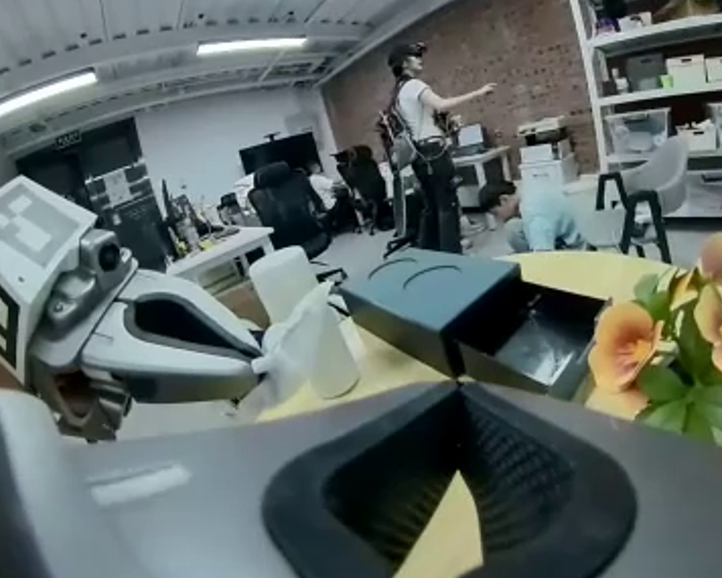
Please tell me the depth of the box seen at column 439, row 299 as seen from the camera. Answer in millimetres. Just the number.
346

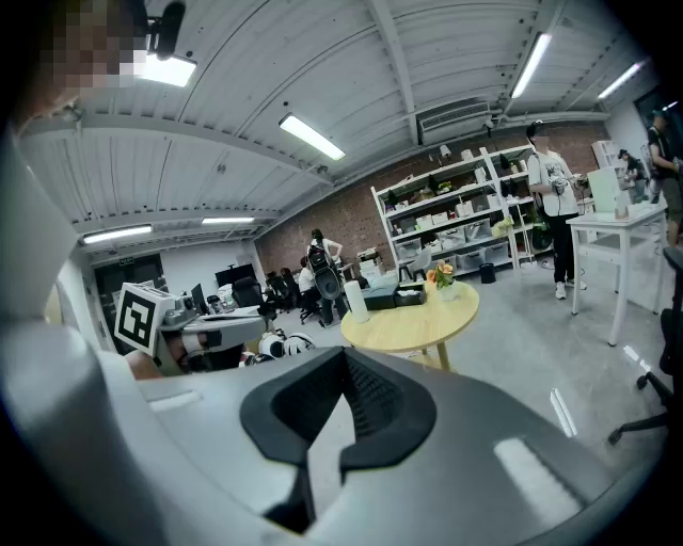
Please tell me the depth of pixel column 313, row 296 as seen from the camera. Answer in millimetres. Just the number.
3311

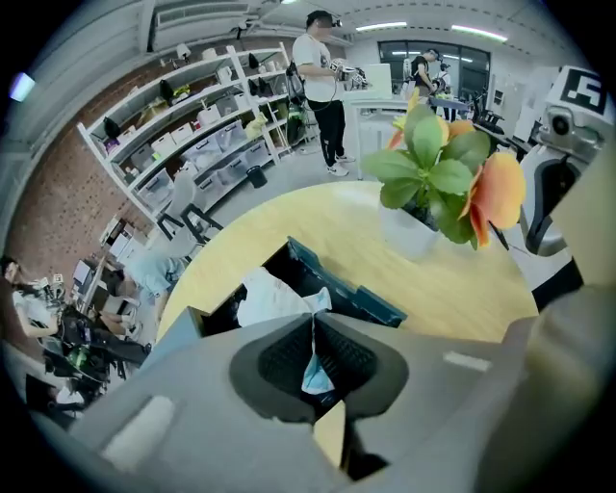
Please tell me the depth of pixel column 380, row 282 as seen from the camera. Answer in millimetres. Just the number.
150

